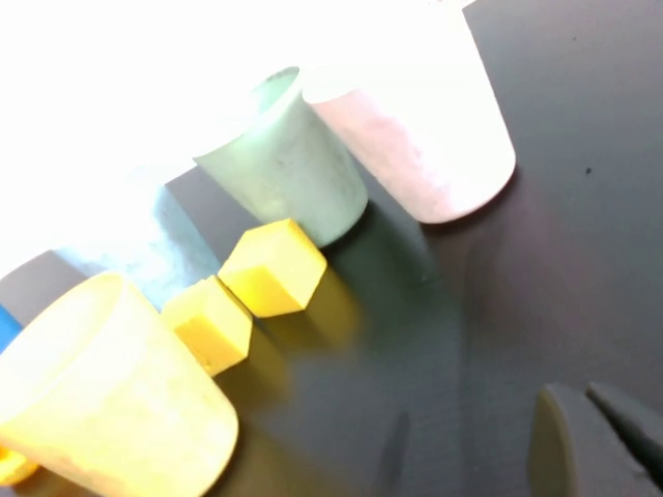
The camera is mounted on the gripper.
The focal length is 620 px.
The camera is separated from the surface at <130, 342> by 217mm.
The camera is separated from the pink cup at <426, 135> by 259mm.
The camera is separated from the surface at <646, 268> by 209mm.
